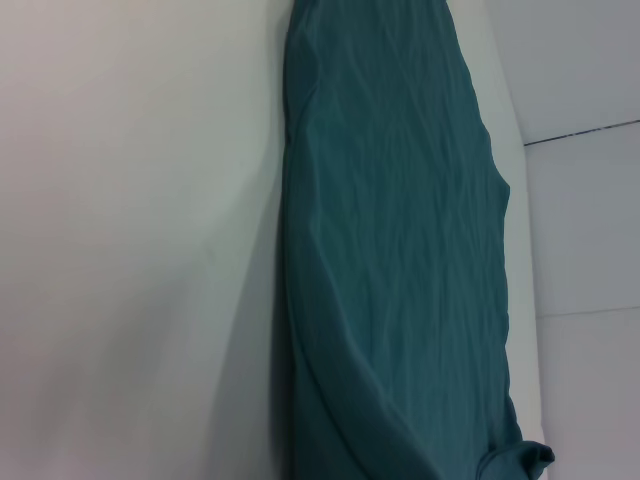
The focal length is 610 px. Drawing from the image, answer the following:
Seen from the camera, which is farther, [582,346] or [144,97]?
[582,346]

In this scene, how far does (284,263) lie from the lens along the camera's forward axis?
0.268m

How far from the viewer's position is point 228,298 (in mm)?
226

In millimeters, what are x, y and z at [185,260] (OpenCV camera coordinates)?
(-44, 6, 207)

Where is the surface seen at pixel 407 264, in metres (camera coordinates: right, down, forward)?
(0.065, 0.014, 0.421)

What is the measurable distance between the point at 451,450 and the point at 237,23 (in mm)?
337

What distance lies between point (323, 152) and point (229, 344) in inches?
4.94

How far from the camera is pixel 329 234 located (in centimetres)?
30.5

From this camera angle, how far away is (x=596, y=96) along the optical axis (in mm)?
1090

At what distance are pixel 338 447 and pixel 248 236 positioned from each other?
0.093 m

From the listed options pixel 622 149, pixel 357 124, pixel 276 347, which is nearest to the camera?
pixel 276 347

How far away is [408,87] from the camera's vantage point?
49.2cm

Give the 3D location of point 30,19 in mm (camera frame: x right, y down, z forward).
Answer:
(-75, -60, 163)

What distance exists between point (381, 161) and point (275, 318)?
7.17 inches

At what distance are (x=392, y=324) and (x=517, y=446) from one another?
300mm

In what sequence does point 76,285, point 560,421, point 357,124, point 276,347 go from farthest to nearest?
point 560,421, point 357,124, point 276,347, point 76,285

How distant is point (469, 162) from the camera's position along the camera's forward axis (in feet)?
2.183

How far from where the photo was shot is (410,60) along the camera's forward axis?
50.9cm

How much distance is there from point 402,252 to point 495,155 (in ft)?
1.669

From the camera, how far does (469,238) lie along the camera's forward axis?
613 mm

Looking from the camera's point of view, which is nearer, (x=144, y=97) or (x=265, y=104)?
(x=144, y=97)

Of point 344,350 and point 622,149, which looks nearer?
point 344,350

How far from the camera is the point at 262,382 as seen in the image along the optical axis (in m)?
0.238
